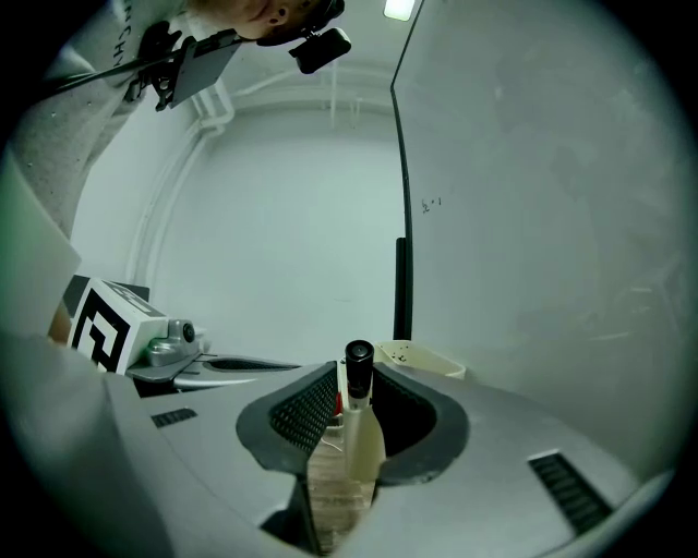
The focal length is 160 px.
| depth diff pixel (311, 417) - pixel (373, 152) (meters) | -1.54 |
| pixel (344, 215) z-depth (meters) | 1.43 |
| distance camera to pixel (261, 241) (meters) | 1.31 |
